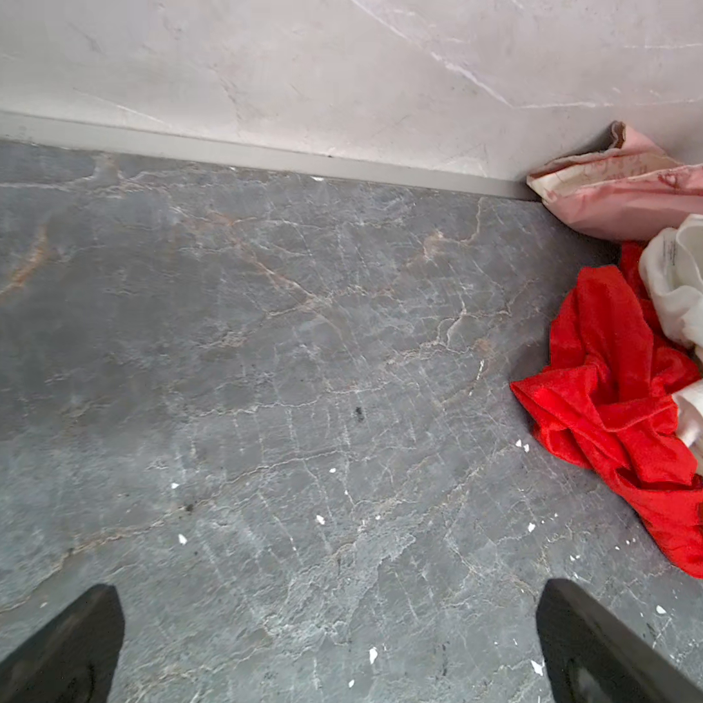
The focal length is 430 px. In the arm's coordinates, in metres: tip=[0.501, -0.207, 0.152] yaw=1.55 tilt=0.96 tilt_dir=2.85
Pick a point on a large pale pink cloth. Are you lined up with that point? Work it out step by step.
Large pale pink cloth: at (623, 194)
Spot straight below the gripper: (226, 603)
Error right in the picture ≈ 0.319 m
Error up in the picture ≈ 0.308 m
Picture right, in the arm's axes = (cos(yaw), sin(yaw)) = (cos(1.55), sin(1.55)) = (0.021, 1.000)
Picture up, in the arm's axes = (-sin(yaw), cos(yaw)) = (-1.000, 0.021)
Move = error right × picture right + error up × picture up = 0.319 × (0.021, 1.000) + 0.308 × (-1.000, 0.021) = (-0.301, 0.325) m
New position = tip + move = (0.501, -0.207) + (-0.301, 0.325) = (0.200, 0.118) m
Distance to move = √((-0.301)² + 0.325²) = 0.443 m
Lined up (within 0.02 m)? 0.443 ≥ 0.02, so no
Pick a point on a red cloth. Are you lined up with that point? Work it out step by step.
Red cloth: at (601, 406)
Spot straight below the gripper: (226, 603)
Error right in the picture ≈ 0.241 m
Error up in the picture ≈ 0.111 m
Picture right, in the arm's axes = (cos(yaw), sin(yaw)) = (cos(1.55), sin(1.55)) = (0.021, 1.000)
Picture up, in the arm's axes = (-sin(yaw), cos(yaw)) = (-1.000, 0.021)
Move = error right × picture right + error up × picture up = 0.241 × (0.021, 1.000) + 0.111 × (-1.000, 0.021) = (-0.106, 0.243) m
New position = tip + move = (0.501, -0.207) + (-0.106, 0.243) = (0.395, 0.036) m
Distance to move = √((-0.106)² + 0.243²) = 0.265 m
Lined up (within 0.02 m)? 0.265 ≥ 0.02, so no
